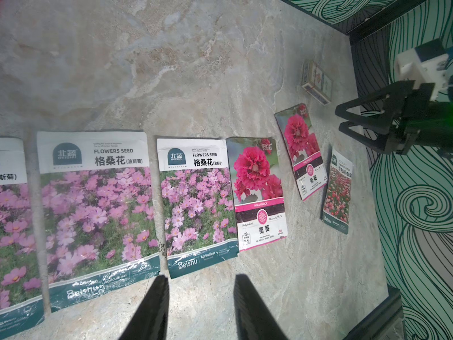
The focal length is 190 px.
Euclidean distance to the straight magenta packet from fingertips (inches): 9.9
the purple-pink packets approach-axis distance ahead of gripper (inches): 4.2
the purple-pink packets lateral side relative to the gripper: left
